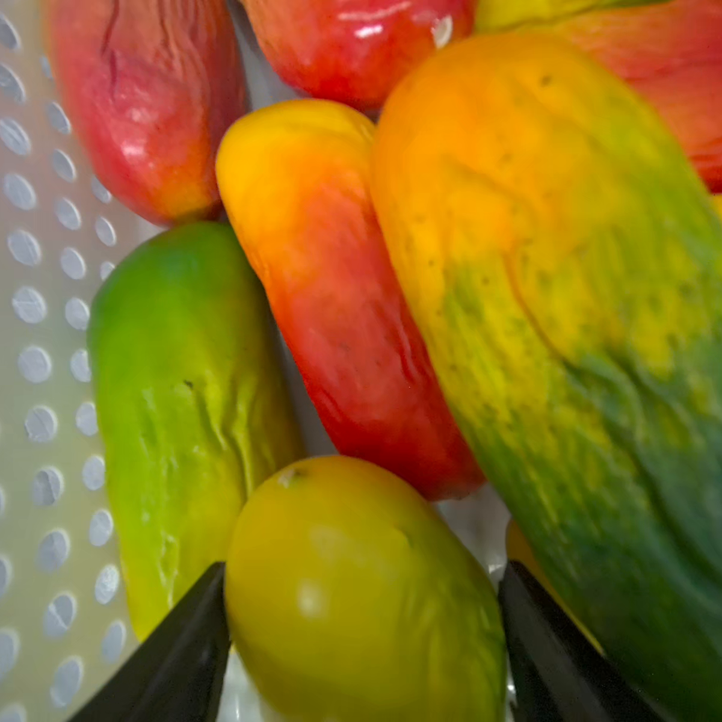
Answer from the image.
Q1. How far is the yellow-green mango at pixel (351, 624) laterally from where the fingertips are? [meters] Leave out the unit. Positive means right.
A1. -0.003

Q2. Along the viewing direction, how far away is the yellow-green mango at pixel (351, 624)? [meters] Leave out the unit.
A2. 0.068

